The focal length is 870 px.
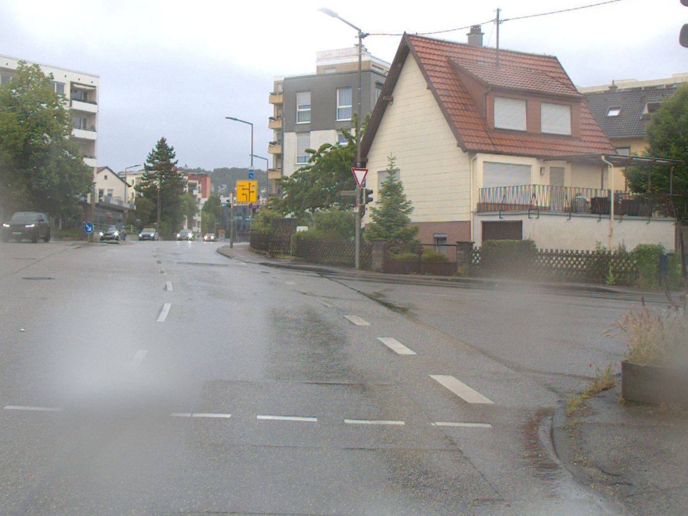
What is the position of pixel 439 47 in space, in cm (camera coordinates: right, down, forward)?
(397, -831, 3616)

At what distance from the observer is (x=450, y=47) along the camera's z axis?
3651cm

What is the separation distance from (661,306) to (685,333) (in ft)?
1.23

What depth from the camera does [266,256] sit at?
39.0 m

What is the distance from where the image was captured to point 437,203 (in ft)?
114

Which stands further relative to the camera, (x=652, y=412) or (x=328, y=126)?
(x=328, y=126)

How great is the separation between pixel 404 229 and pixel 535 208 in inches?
185

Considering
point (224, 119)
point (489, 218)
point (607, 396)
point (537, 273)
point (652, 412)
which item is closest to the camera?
point (652, 412)

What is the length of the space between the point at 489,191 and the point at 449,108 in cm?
348

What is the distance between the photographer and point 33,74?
7080cm

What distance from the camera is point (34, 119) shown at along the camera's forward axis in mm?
70192

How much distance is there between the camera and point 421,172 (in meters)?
35.5

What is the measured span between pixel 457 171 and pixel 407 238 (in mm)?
3542

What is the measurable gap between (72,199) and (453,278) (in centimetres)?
5488

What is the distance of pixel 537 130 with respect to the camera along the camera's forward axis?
35191 millimetres

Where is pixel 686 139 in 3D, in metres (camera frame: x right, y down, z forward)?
(15.67, -5.18, 40.52)

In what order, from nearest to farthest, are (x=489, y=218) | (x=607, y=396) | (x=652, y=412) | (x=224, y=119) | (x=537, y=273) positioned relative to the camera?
(x=652, y=412) → (x=607, y=396) → (x=537, y=273) → (x=489, y=218) → (x=224, y=119)

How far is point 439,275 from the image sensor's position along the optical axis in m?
28.1

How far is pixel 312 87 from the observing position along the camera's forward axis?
63.9m

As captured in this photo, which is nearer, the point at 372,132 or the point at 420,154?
the point at 420,154

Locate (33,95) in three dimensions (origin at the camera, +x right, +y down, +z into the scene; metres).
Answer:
(-25.39, -12.69, 70.13)

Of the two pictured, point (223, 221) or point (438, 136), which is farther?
point (223, 221)

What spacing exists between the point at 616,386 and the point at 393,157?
96.6ft
